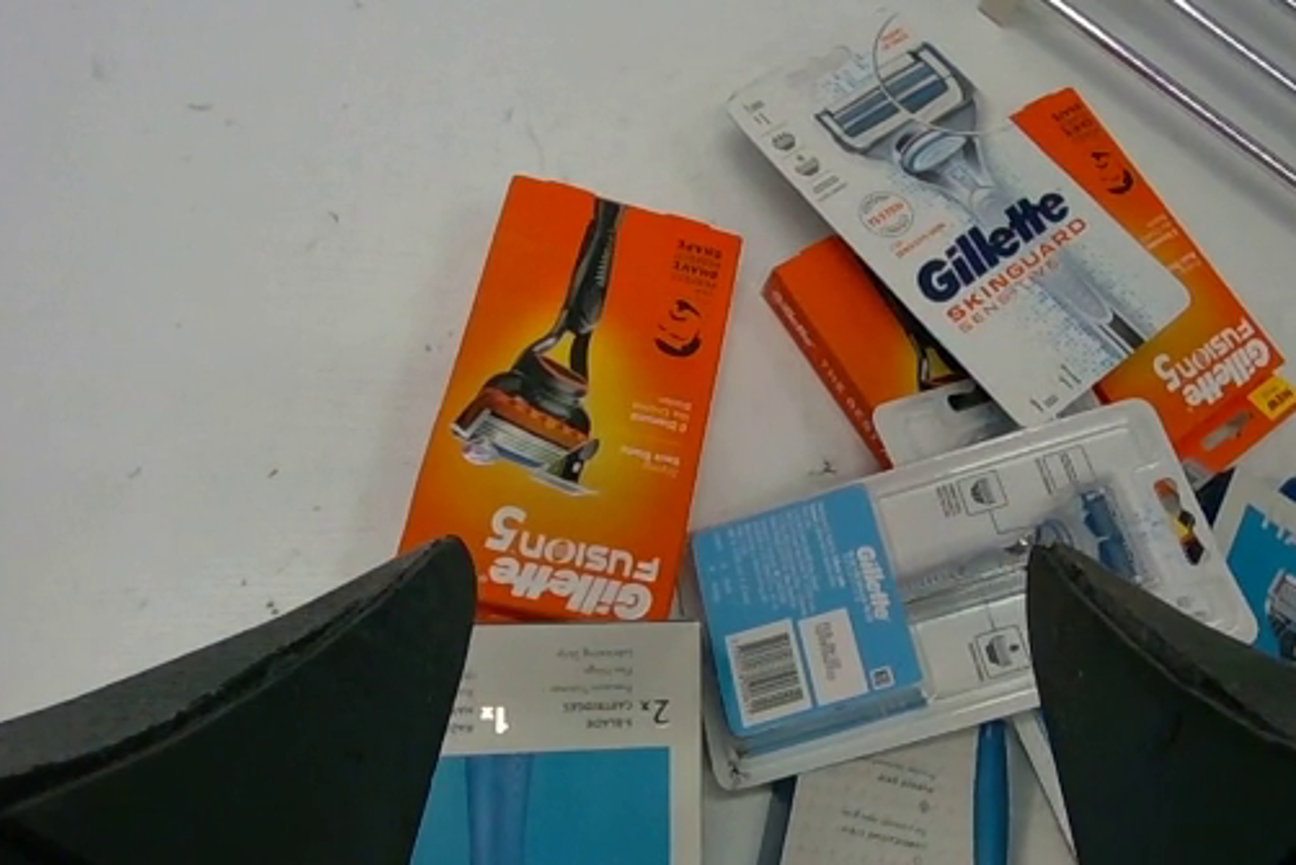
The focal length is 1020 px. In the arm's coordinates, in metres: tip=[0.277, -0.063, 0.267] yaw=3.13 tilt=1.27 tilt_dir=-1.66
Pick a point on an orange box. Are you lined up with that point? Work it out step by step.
Orange box: pixel (561, 463)
Where the gripper would land if it went straight down: (619, 712)
Error right in the picture ~ -0.026 m
Error up in the picture ~ 0.094 m
Picture right, in the arm's axes = (cos(yaw), sin(yaw)) = (cos(3.13), sin(3.13)) = (-1.000, 0.012)
Picture up, in the arm's axes = (-sin(yaw), cos(yaw)) = (-0.012, -1.000)
Move = error right * picture right + error up * picture up = -0.026 * (-1.000, 0.012) + 0.094 * (-0.012, -1.000) = (0.025, -0.094) m
New position = tip + move = (0.277, -0.063) + (0.025, -0.094) = (0.302, -0.157) m
Distance to move = sqrt(0.025**2 + (-0.094)**2) = 0.097 m
Lined up (within 0.02 m)? 0.097 >= 0.02, so no
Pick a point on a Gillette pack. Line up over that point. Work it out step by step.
Gillette pack: pixel (863, 605)
Where the gripper would land if it went straight down: (619, 712)
Error right in the picture ~ 0.083 m
Error up in the picture ~ 0.041 m
Picture right, in the arm's axes = (cos(yaw), sin(yaw)) = (cos(3.13), sin(3.13)) = (-1.000, 0.012)
Picture up, in the arm's axes = (-sin(yaw), cos(yaw)) = (-0.012, -1.000)
Move = error right * picture right + error up * picture up = 0.083 * (-1.000, 0.012) + 0.041 * (-0.012, -1.000) = (-0.083, -0.040) m
New position = tip + move = (0.277, -0.063) + (-0.083, -0.040) = (0.194, -0.103) m
Distance to move = sqrt((-0.083)**2 + (-0.040)**2) = 0.092 m
Lined up before the move (within 0.02 m)? 0.092 >= 0.02, so no
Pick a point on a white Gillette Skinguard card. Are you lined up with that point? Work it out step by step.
White Gillette Skinguard card: pixel (1002, 256)
Where the gripper would land if it went straight down: (619, 712)
Error right in the picture ~ 0.147 m
Error up in the picture ~ 0.196 m
Picture right, in the arm's axes = (cos(yaw), sin(yaw)) = (cos(3.13), sin(3.13)) = (-1.000, 0.012)
Picture up, in the arm's axes = (-sin(yaw), cos(yaw)) = (-0.012, -1.000)
Move = error right * picture right + error up * picture up = 0.147 * (-1.000, 0.012) + 0.196 * (-0.012, -1.000) = (-0.149, -0.194) m
New position = tip + move = (0.277, -0.063) + (-0.149, -0.194) = (0.128, -0.257) m
Distance to move = sqrt((-0.149)**2 + (-0.194)**2) = 0.245 m
Lined up (within 0.02 m)? 0.245 >= 0.02, so no
